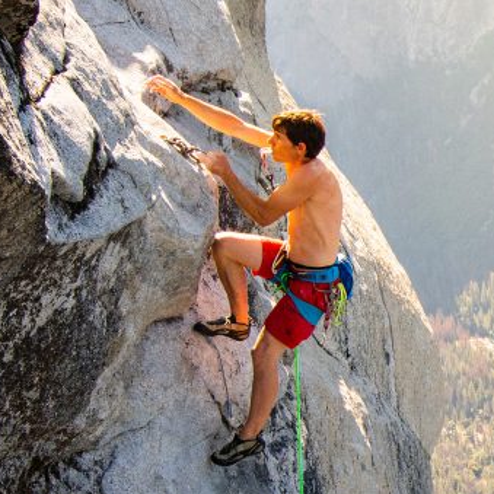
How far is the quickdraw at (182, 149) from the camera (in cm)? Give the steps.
Opposite edges: (160, 136), (198, 158)
Physical span ~ 39.7 cm
Span in the image = sqrt((198 - 160)**2 + (158 - 136)**2) = 44 px
Focal length ~ 1020 px
Distance from the camera = focal length * physical span / span in the image = 1020 * 39.7 / 44 = 920.3 cm
